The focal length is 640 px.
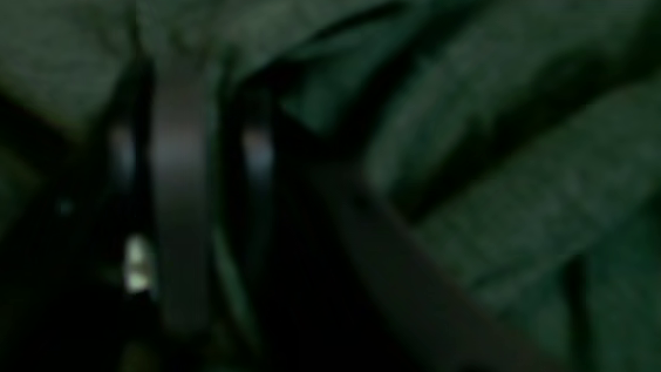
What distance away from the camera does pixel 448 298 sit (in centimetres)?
6.9

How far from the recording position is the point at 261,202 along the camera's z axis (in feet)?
0.307

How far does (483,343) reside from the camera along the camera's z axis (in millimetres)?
64

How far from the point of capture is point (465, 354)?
0.063 m

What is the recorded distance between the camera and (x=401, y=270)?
72 millimetres

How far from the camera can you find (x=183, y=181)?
91mm
